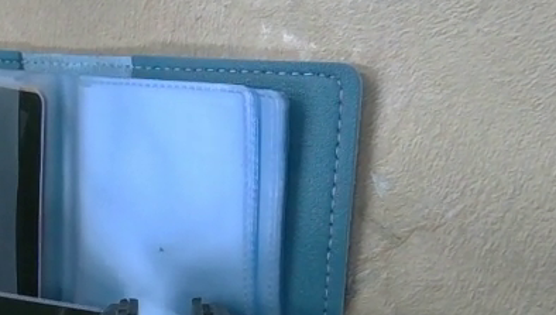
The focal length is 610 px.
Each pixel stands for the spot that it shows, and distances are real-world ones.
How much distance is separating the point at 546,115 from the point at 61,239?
121 millimetres

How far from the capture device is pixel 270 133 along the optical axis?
13.6cm

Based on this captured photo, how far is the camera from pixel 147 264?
6.02 inches

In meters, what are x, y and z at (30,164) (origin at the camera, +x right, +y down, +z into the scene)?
(-0.070, 0.002, 0.164)

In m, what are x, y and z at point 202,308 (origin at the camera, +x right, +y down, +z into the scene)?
(-0.018, 0.035, 0.140)

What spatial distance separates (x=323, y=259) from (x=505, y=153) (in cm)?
4.3

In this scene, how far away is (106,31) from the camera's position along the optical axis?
0.539ft

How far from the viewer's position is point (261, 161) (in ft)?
0.451

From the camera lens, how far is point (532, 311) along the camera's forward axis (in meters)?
0.128

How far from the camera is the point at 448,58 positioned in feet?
0.427

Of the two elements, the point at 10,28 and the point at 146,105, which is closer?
the point at 146,105

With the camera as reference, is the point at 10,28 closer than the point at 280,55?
No

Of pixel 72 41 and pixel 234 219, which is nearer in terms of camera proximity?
pixel 234 219

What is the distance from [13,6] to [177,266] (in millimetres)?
96

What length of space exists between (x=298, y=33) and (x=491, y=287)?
0.221 ft

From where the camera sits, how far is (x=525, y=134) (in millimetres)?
126

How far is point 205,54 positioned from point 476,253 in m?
0.076

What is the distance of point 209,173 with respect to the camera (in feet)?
0.468

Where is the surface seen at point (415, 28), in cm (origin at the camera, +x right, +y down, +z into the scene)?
(2.7, -2.6, 13.2)

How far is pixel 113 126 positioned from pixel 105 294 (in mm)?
46

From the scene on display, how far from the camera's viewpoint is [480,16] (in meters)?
0.127
